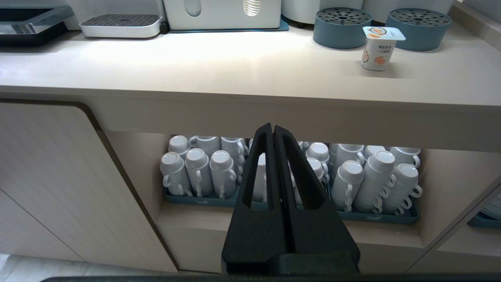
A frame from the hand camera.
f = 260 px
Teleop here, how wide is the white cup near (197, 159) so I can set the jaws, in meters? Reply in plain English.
0.066 m or so.
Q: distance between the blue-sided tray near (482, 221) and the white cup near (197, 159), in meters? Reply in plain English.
Estimated: 0.868 m.
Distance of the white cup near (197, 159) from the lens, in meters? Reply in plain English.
Roughly 0.758 m.
